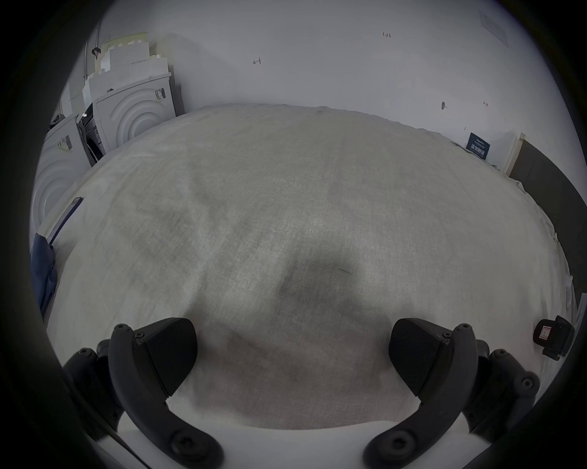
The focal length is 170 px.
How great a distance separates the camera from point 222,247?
11.6cm

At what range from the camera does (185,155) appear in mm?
230

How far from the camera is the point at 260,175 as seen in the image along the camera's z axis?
17.4 centimetres

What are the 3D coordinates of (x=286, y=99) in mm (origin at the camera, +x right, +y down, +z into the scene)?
(-43, -720, 740)

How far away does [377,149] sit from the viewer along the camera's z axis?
0.246 metres

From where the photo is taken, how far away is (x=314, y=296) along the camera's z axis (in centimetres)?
9.5

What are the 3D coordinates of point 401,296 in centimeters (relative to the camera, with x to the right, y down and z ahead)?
(6.9, 3.9, 9.3)

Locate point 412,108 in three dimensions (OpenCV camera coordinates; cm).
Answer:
(58.3, -62.1, 56.5)

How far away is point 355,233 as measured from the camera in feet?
0.409

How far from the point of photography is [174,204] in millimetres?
149

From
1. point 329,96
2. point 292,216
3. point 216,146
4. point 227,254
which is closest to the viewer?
point 227,254

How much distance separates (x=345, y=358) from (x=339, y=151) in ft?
0.780

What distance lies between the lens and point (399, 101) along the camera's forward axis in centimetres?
56.9

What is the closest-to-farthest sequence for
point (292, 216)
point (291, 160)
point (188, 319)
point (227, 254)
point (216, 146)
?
point (188, 319) < point (227, 254) < point (292, 216) < point (291, 160) < point (216, 146)

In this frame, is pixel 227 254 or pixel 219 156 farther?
pixel 219 156

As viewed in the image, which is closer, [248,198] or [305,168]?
[248,198]

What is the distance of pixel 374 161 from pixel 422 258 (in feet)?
0.514

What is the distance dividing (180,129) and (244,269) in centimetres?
54.5

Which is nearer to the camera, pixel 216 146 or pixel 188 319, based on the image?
pixel 188 319

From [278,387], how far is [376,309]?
69 millimetres

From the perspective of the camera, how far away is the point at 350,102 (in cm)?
66.1

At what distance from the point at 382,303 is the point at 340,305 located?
0.027 meters

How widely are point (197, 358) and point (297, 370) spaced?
0.053 meters
